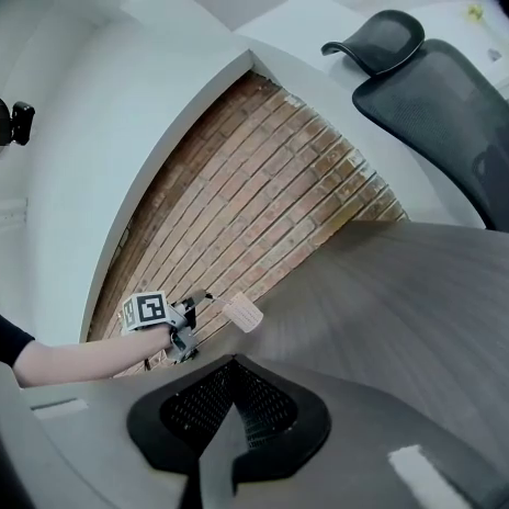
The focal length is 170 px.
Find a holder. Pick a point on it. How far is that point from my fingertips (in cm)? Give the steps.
Where the fingertips would meet: pixel (227, 354), depth ≈ 10.7 cm
Holder: pixel (244, 313), depth ≈ 47.3 cm
Forward = object depth - fingertip depth = 47.3 - 10.7 = 36.6 cm
Right of the fingertips ≈ 2.6 cm
Down from the fingertips ≈ 5.4 cm
Straight-line distance = √(forward² + right² + down²) = √(36.6² + 2.6² + 5.4²) = 37.1 cm
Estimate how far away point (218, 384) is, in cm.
9.1
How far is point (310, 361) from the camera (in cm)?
21.1
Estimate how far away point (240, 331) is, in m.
0.54
